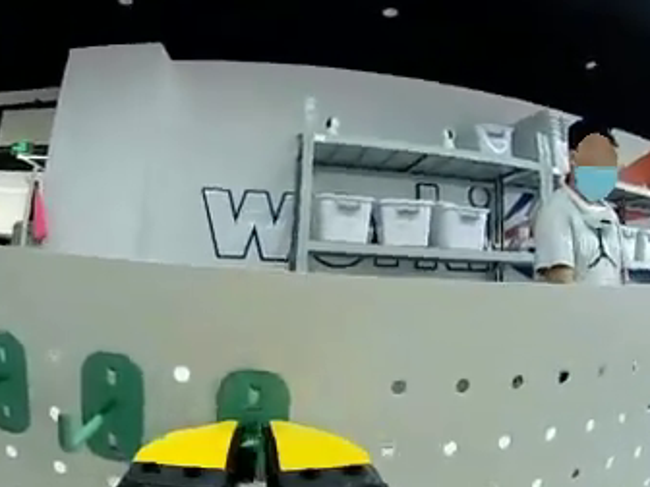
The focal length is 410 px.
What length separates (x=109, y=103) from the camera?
7.954 ft

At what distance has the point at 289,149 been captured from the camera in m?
2.695

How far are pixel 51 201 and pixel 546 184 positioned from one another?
3.248 metres

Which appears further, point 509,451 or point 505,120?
point 505,120

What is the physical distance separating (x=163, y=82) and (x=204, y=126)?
453 mm

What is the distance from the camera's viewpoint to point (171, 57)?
2.662 meters

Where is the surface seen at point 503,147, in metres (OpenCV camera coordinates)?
(1.170, -0.591, 2.408)

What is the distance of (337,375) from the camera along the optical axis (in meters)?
0.136

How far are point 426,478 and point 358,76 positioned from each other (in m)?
2.971

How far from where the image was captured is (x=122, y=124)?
7.988ft

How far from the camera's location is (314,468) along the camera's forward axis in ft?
0.281

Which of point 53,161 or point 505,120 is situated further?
point 505,120

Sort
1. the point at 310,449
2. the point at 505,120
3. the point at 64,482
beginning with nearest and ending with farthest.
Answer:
the point at 310,449 → the point at 64,482 → the point at 505,120

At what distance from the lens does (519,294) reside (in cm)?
14.6

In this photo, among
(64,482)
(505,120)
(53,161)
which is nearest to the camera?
(64,482)

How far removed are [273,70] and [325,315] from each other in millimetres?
2885

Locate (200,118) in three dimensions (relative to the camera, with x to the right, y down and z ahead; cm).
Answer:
(-83.1, -85.6, 260.4)

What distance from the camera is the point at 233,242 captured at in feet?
8.505

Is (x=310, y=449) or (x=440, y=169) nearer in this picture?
(x=310, y=449)

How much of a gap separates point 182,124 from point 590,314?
109.58 inches

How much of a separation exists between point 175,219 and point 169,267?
256.3 centimetres

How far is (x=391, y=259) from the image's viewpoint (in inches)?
107.02

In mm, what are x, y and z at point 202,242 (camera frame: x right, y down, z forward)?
(-786, -4, 2550)
